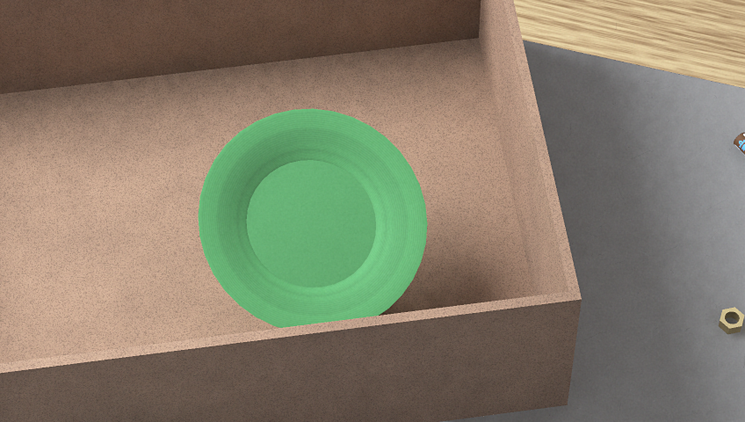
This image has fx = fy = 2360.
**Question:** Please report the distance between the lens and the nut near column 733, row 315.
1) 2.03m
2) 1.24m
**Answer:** 1

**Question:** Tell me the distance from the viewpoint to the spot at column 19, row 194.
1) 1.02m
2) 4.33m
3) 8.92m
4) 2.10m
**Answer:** 4

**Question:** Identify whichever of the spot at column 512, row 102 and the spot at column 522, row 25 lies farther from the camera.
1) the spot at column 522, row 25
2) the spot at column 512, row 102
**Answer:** 1

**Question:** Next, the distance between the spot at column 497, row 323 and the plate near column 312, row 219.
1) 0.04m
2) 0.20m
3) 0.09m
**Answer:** 2

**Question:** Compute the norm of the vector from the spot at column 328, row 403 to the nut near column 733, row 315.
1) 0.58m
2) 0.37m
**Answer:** 2

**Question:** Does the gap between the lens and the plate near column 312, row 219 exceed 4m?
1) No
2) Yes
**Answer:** 1

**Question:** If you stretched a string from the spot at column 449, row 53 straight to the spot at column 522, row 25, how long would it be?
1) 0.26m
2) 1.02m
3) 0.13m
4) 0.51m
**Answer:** 2

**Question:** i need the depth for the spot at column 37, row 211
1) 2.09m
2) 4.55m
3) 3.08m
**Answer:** 1

